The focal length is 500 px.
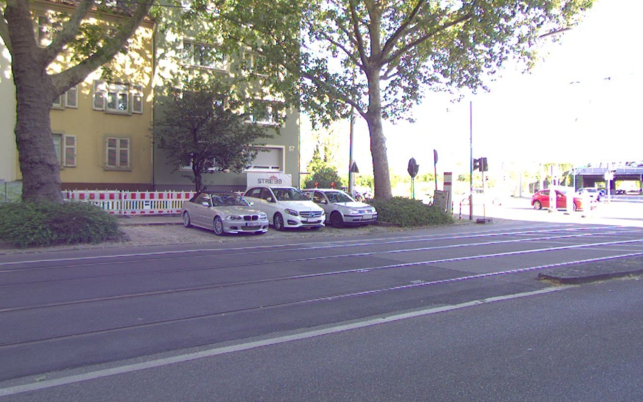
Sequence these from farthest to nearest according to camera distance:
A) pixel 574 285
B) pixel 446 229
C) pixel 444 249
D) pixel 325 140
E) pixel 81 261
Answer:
pixel 325 140, pixel 446 229, pixel 444 249, pixel 81 261, pixel 574 285

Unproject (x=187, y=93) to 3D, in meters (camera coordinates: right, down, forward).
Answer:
(-6.29, -4.86, 22.67)

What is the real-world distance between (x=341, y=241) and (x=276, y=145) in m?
20.5

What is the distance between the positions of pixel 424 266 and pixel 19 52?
12.1m

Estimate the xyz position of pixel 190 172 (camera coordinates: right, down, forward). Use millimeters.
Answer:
(-7633, -1556, 28195)

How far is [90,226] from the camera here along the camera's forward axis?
512 inches

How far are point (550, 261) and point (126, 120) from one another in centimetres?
2283

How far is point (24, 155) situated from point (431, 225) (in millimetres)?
14195

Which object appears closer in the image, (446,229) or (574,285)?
(574,285)

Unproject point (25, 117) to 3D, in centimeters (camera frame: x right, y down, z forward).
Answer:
(-830, -224, 1318)

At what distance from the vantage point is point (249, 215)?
1569cm

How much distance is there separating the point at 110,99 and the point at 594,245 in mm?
23430

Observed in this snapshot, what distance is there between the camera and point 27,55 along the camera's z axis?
13.2 meters

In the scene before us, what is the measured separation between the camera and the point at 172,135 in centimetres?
2737

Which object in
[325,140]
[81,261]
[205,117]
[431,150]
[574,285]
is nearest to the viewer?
[574,285]

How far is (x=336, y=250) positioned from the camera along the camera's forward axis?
1097 centimetres

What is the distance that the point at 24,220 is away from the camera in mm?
12177

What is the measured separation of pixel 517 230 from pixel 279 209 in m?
7.79

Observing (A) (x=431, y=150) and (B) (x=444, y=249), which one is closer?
(B) (x=444, y=249)

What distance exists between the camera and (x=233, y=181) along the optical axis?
2995 cm

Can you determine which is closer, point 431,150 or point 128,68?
point 431,150

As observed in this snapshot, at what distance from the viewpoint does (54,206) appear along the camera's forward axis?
42.9 feet

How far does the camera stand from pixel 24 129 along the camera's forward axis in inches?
519
